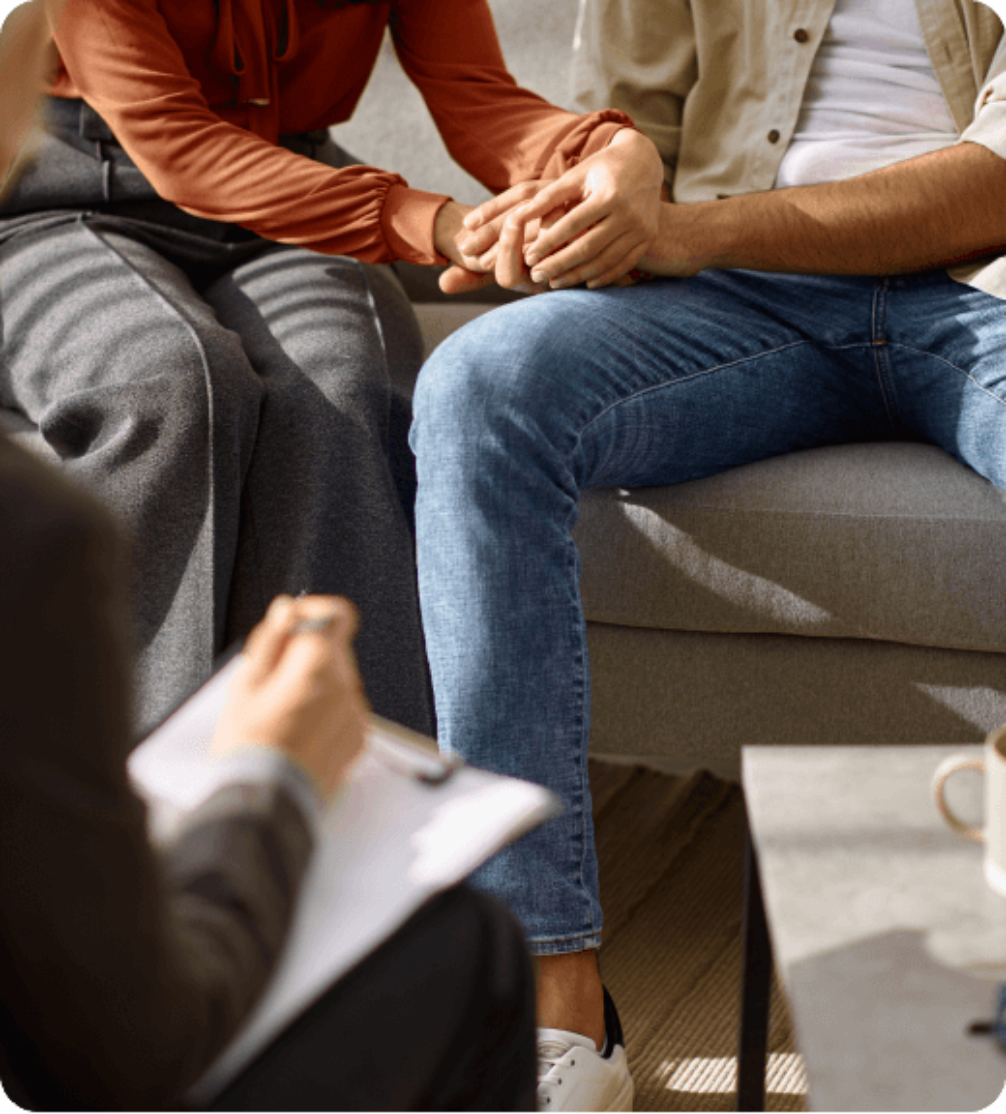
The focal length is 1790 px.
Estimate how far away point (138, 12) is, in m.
1.988
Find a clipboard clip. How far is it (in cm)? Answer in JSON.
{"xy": [413, 755], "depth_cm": 116.6}
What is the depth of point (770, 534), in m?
1.851
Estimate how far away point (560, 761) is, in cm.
160.3
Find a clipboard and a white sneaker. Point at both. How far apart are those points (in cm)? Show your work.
Clipboard: pixel (355, 851), depth ≈ 111.5 cm
White sneaker: pixel (585, 1068), depth ≈ 154.0 cm
Gap across the image ≈ 30.3 cm
Depth gap = 154.0 − 111.5 = 42.5 cm
Distance = √(gap across the image² + depth gap²) = √(30.3² + 42.5²) = 52.2 cm
